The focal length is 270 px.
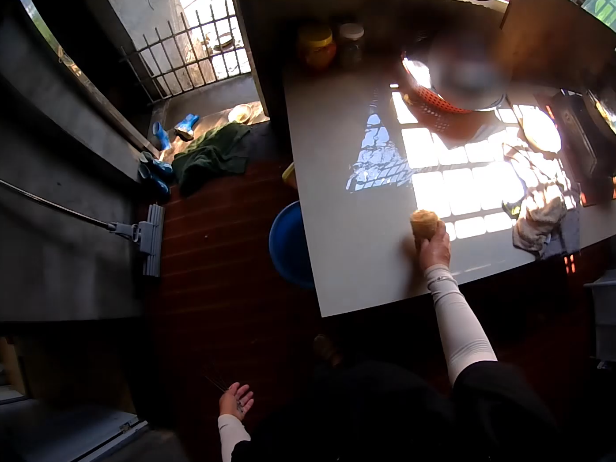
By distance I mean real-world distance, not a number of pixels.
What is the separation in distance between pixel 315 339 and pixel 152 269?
94.2 centimetres

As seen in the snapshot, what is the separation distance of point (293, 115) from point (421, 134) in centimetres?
37.3

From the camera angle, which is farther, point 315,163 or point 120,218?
point 120,218

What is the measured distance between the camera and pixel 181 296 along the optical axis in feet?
4.346

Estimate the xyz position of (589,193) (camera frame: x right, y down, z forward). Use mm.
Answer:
(998, -159, 571)

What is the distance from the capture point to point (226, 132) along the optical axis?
151.3 cm

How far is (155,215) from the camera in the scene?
53.92 inches

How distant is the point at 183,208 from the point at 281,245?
2.735ft

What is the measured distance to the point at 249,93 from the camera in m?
2.126

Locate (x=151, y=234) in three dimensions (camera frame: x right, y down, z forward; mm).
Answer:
(-876, 8, 1328)

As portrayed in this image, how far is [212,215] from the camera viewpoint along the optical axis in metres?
1.386

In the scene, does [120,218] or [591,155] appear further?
[120,218]

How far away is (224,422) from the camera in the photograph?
1.456 feet

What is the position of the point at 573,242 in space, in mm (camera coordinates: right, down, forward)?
(863, 27, 570)

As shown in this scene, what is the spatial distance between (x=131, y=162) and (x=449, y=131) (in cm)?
159.7

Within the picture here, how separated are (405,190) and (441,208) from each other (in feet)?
0.357

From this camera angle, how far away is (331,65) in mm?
703

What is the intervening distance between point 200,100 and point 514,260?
8.296ft

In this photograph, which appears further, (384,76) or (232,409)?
(384,76)

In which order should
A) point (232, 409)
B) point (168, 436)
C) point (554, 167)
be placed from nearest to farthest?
1. point (232, 409)
2. point (554, 167)
3. point (168, 436)

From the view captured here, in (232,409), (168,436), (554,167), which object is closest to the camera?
(232,409)

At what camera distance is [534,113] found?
2.175ft

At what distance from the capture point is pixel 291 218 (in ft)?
3.184
